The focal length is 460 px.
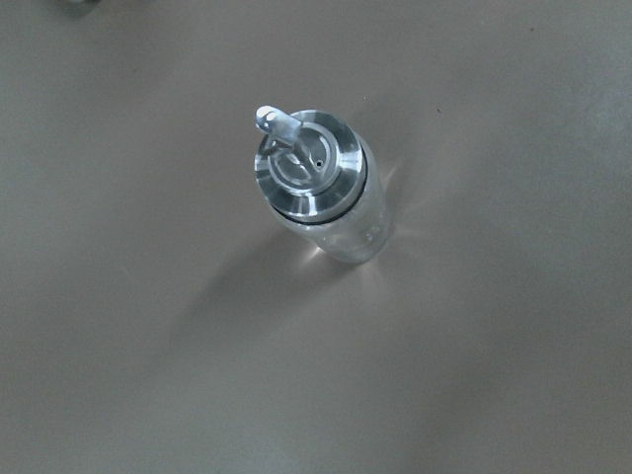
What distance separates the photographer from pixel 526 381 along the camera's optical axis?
328 millimetres

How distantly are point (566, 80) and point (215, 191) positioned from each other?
0.293 meters

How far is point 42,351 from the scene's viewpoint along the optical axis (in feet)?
1.342

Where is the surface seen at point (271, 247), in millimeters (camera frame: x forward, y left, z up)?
(379, 38, -10)

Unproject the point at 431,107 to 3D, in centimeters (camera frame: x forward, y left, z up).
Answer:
(36.7, -9.1, 10.3)

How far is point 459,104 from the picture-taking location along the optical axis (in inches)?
14.26

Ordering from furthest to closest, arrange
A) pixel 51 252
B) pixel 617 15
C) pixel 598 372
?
pixel 51 252 > pixel 617 15 > pixel 598 372

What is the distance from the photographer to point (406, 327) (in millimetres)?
349

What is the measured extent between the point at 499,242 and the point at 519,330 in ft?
0.216

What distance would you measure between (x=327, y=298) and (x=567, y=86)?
0.246m

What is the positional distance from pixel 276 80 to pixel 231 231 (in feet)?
0.450

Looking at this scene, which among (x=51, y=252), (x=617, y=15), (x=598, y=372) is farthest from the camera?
(x=51, y=252)

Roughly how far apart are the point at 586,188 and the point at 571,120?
53 mm

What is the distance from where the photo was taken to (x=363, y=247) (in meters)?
0.309

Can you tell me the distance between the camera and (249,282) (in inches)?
14.91

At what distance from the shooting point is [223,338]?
0.377 metres

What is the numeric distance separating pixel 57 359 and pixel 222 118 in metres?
0.259

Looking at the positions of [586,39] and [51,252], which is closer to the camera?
[586,39]

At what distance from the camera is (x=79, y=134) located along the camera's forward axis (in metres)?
0.431

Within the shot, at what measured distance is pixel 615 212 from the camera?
330 mm

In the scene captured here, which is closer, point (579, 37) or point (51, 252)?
point (579, 37)

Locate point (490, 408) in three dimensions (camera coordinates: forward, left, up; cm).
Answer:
(33.1, -12.5, -12.5)

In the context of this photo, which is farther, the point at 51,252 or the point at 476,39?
the point at 51,252
